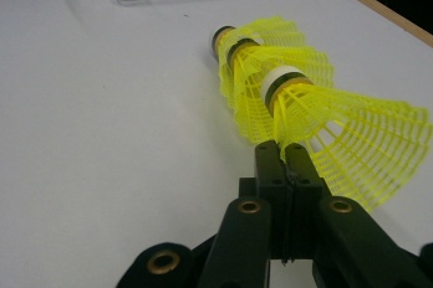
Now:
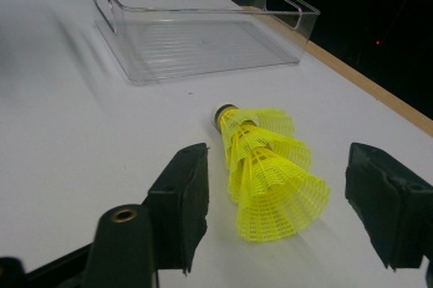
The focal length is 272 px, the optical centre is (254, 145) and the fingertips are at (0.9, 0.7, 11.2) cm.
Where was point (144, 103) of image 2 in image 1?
[132, 24]
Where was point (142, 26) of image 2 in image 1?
out of view
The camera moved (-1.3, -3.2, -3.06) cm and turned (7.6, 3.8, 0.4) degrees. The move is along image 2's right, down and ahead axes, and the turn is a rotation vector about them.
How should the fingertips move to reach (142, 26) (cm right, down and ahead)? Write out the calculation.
In image 1: out of view, so can't triangulate
Depth by eye ~ 24.7 cm
Right of the camera ~ -10.3 cm
Down from the camera ~ -10.9 cm
Offset = (right, down, depth) - fingertips = (-10.3, -10.9, 24.7) - (0.9, 0.7, 11.2) = (-11.2, -11.6, 13.5) cm
If I closed now, would that point be between the fingertips? no
